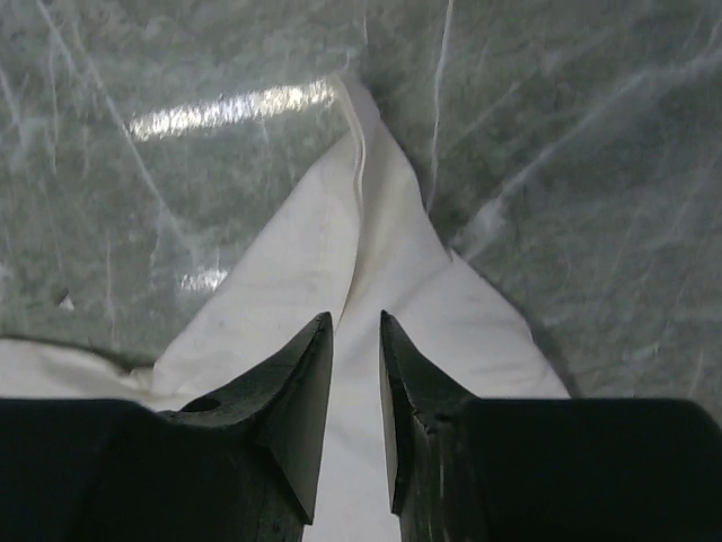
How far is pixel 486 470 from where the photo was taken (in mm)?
33

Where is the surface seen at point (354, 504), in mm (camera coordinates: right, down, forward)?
(-10, 151, 282)

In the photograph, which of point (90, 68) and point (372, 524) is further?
point (372, 524)

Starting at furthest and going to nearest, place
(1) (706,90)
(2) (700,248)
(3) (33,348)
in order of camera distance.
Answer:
(3) (33,348) → (2) (700,248) → (1) (706,90)

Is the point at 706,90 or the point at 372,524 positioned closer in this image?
the point at 706,90

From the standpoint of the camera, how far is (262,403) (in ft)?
0.25

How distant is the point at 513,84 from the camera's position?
0.17 meters

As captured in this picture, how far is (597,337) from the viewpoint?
0.703ft

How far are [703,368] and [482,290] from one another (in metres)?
0.12

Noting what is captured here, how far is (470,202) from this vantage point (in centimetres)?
19.6

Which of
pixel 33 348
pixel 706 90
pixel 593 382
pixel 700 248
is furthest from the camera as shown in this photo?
pixel 33 348

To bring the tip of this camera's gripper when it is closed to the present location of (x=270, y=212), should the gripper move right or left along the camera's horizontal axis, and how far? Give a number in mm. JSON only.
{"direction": "left", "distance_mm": 42}

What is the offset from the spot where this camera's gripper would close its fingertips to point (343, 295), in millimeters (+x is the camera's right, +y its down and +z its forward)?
(-8, -6, 65)

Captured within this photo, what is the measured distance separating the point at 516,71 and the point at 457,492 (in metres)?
0.17

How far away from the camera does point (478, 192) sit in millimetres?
194

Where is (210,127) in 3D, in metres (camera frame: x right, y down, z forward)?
(-0.072, -0.063, 0.198)

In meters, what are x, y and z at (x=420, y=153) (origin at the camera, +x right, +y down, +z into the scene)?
(0.021, -0.050, 0.191)

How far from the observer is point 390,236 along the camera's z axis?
202 millimetres

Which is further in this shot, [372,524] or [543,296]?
[372,524]

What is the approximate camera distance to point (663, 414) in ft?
0.11

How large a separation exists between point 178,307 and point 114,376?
0.220 ft

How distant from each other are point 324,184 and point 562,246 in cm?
11.0

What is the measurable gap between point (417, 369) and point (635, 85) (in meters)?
0.15

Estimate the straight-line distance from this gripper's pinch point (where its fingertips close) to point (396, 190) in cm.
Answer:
7.0

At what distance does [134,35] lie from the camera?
0.19 meters

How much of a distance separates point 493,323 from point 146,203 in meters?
0.18

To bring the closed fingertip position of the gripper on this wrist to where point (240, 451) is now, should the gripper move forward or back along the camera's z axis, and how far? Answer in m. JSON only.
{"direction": "back", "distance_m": 0.092}
